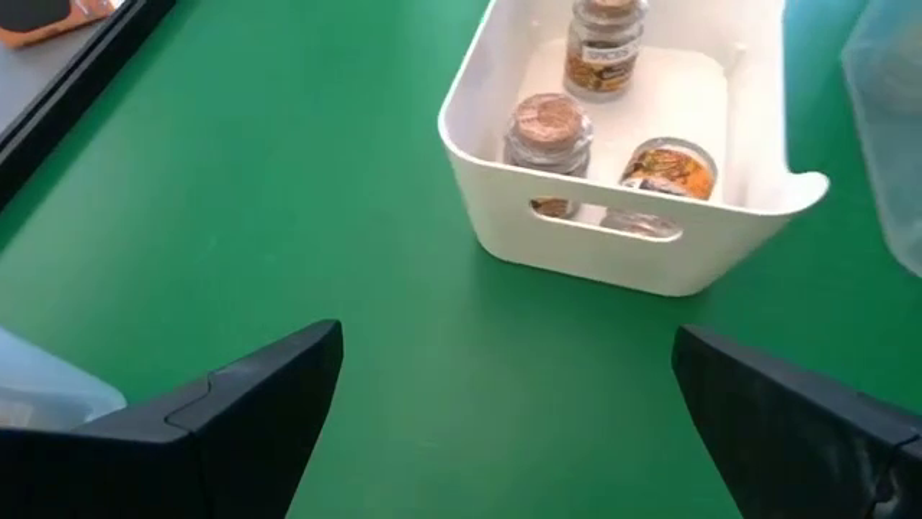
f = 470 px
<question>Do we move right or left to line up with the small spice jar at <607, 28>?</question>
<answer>I'm going with right.</answer>
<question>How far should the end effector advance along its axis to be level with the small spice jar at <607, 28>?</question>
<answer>I'd say 17.9 centimeters.</answer>
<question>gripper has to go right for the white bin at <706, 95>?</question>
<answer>yes</answer>
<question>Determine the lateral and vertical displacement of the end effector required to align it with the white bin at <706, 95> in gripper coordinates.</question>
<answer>In the gripper's frame, pointing the fingers straight at the white bin at <706, 95> calls for a shift of 13.6 centimeters to the right and 5.5 centimeters up.</answer>
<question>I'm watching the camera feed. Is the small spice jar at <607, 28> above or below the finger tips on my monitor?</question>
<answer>In the photo, the small spice jar at <607, 28> is above the finger tips.</answer>
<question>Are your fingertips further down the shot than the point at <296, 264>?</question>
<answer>Yes.</answer>
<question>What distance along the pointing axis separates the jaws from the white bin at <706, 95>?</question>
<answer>20.4 centimeters from the fingertips.</answer>
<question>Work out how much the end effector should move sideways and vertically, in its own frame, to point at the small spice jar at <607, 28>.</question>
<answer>Shift 6.5 centimeters to the right and 8.9 centimeters up.</answer>
